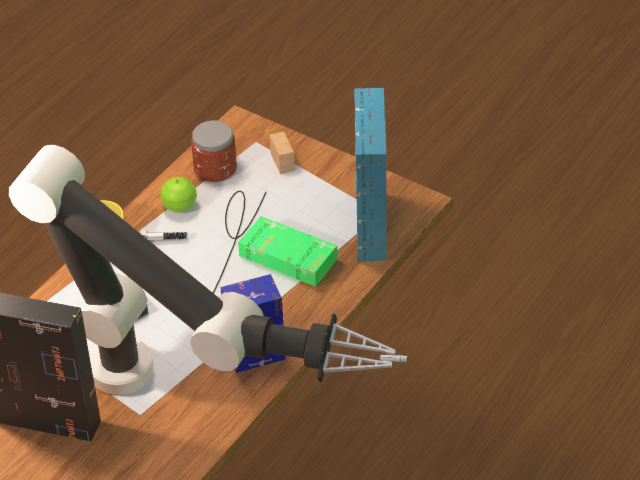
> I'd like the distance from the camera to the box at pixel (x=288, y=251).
3.47m
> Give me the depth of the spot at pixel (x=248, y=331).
2.97m
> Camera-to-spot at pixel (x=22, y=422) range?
3.21m
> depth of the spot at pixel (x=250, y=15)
5.43m
